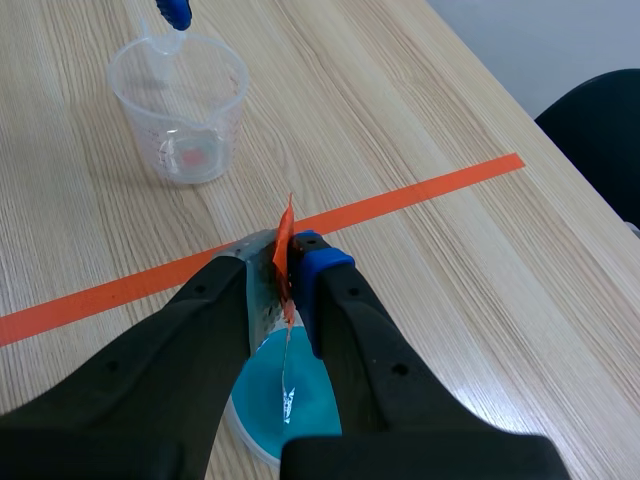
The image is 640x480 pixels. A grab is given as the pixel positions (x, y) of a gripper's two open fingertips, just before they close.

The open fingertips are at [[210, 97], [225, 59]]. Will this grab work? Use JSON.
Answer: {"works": true}

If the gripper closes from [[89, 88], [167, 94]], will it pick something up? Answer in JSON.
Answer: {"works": true}

